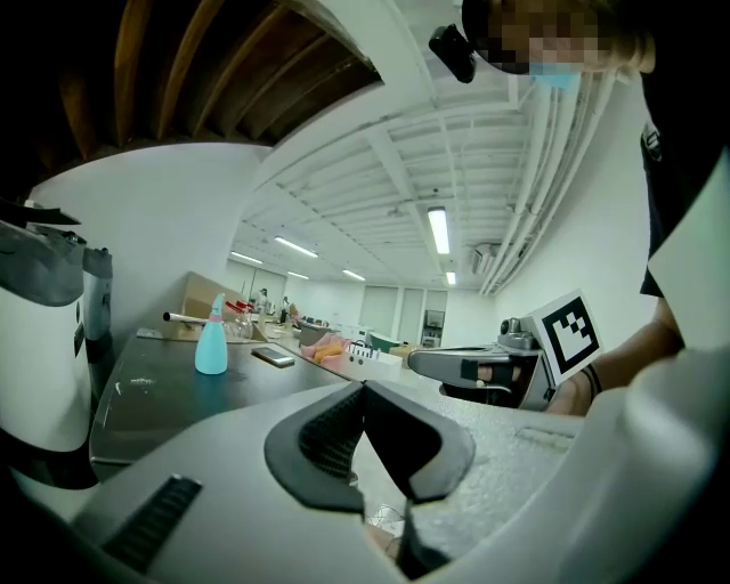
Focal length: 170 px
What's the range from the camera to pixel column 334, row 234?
The camera is 3.639 m from pixel column 334, row 234.

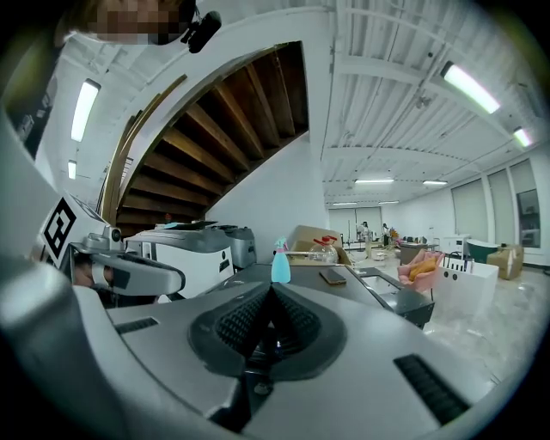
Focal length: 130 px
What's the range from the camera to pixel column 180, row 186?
The camera is 1.349 m from pixel column 180, row 186.

